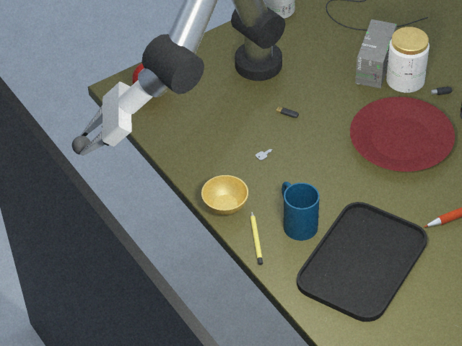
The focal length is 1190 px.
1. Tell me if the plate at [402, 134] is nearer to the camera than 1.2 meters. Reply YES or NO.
NO
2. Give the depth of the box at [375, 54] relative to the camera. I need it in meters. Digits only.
2.62
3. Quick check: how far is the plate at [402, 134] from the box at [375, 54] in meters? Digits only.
0.20
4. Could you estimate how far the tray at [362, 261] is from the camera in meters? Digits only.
2.33
